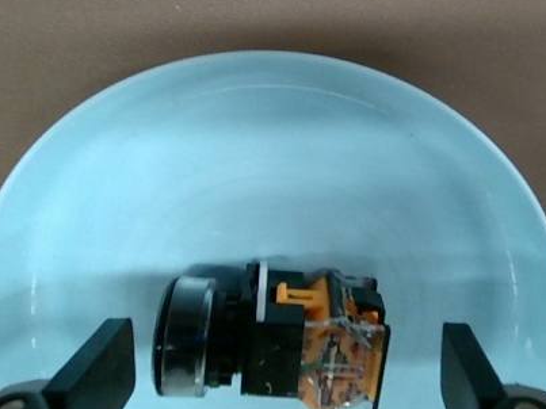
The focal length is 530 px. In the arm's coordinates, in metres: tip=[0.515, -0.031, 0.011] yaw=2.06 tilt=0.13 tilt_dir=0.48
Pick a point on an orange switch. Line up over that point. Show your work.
Orange switch: pixel (277, 337)
Spot straight below the gripper: (292, 335)
Offset right in the image ≈ -0.003 m
Offset up in the image ≈ 0.007 m
Image right, in the arm's axes = (cos(yaw), sin(yaw)) = (cos(2.06), sin(2.06)) = (-0.470, 0.883)
Image up, in the arm's axes = (-sin(yaw), cos(yaw)) = (-0.883, -0.470)
Move = offset right × image right + offset up × image up = -0.003 × (-0.470, 0.883) + 0.007 × (-0.883, -0.470) = (-0.005, -0.006) m
New position = tip + move = (0.515, -0.031) + (-0.005, -0.006) = (0.510, -0.037) m
Length of the move = √((-0.005)² + (-0.006)²) = 0.008 m
Lined up before moving (within 0.02 m)? 0.008 < 0.02, so yes
